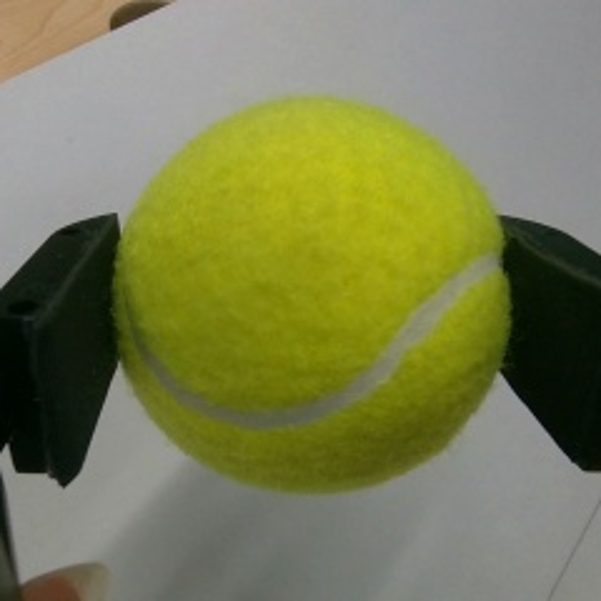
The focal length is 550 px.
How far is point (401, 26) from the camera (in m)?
0.314
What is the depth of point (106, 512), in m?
0.165
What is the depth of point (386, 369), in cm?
6.3
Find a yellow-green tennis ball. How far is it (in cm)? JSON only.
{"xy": [309, 286], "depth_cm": 6.1}
